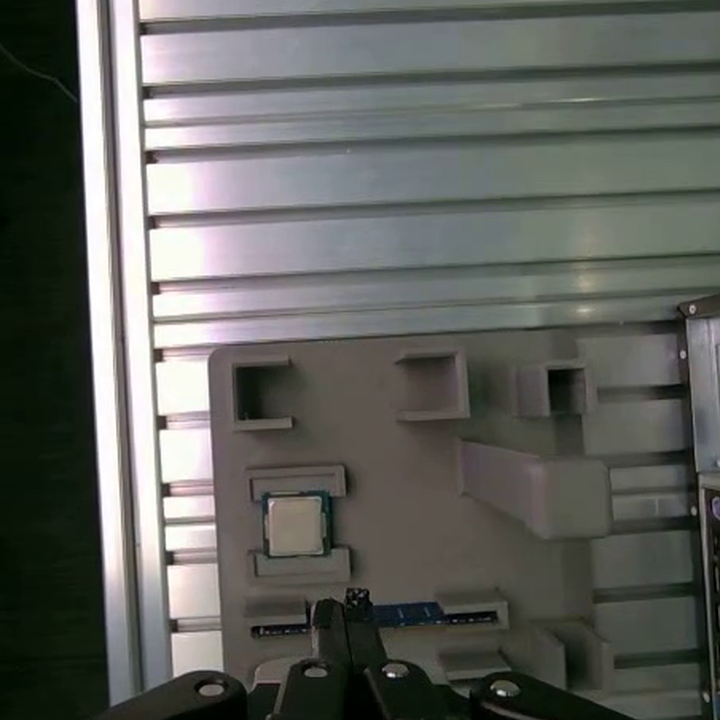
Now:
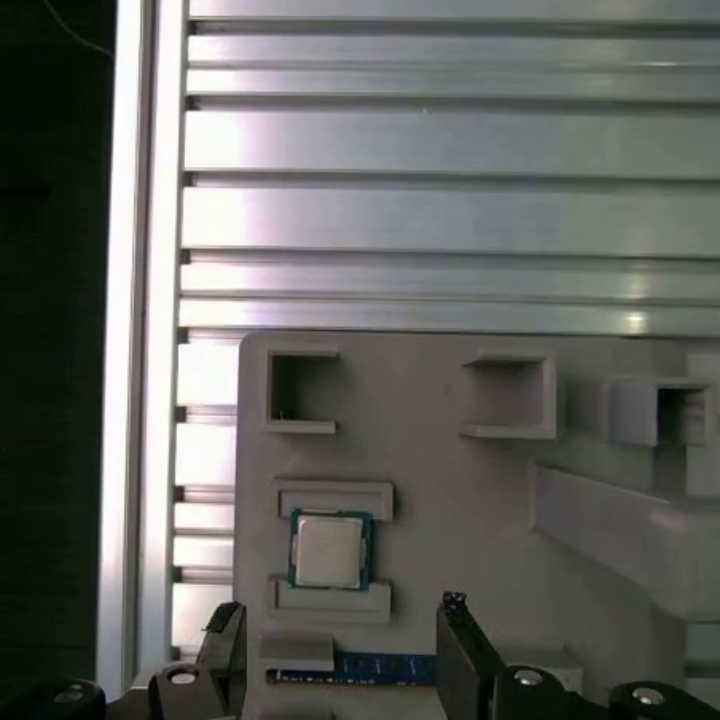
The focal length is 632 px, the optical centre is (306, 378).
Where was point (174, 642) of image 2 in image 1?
[172, 617]
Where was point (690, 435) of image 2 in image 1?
[578, 406]
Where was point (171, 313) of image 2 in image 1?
[147, 336]
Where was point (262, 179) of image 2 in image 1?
[216, 218]
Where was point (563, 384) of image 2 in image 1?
[478, 372]
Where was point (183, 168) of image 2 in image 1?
[148, 213]
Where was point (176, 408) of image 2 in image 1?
[157, 418]
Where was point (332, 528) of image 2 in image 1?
[296, 506]
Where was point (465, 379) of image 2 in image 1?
[398, 374]
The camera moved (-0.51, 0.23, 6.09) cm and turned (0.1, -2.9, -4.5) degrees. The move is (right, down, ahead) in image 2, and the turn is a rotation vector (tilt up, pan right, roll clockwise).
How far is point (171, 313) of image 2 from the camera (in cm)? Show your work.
Same point in image 1: (147, 336)
Lens distortion: small
Corrected for the turn = (147, 336) rotated by (-0.1, 2.9, 4.5) degrees = (184, 327)
Shift in y = 327 − 313 = 14 px
Pixels from centre = 327 − 378 = -51 px
Depth = (focal length × move down − pixels from centre × move ahead) / shift = (632 × 0.23 − (-51) × 6.09) / 14 = (145.36 − (-310.59)) / 14 = 455.95 / 14 = 32.6 cm
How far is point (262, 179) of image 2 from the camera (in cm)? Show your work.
Same point in image 1: (216, 218)
Lens distortion: small
Corrected for the turn = (216, 218) rotated by (-0.1, 2.9, 4.5) degrees = (261, 215)
Shift in y = 215 − 179 = 36 px
Pixels from centre = 215 − 378 = -163 px
Depth = (focal length × move down − pixels from centre × move ahead) / shift = (632 × 0.23 − (-163) × 6.09) / 36 = (145.36 − (-992.67)) / 36 = 1138.03 / 36 = 31.6 cm
